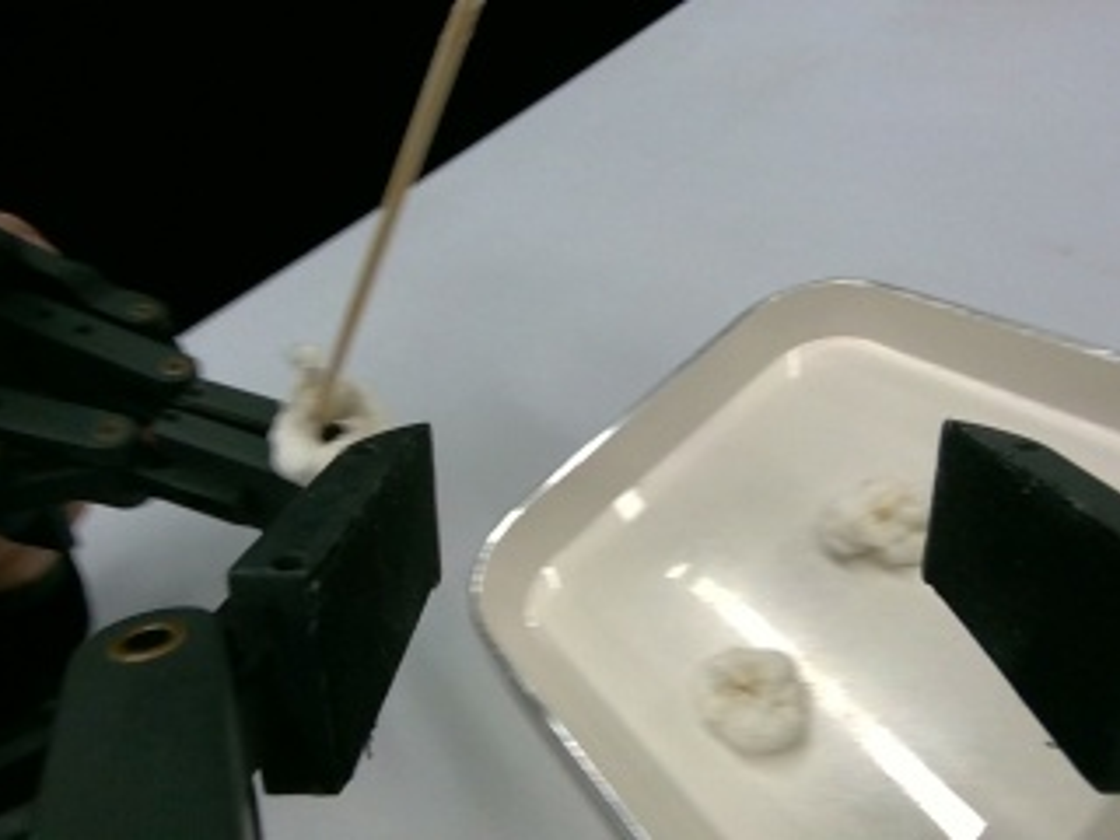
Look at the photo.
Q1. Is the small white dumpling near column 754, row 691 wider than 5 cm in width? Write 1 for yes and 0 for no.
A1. 0

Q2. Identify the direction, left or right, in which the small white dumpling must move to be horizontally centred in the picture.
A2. Left

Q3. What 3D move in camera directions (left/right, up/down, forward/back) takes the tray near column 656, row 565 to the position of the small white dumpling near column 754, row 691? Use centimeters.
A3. 1.8 cm right; 1.8 cm down; 4.4 cm back

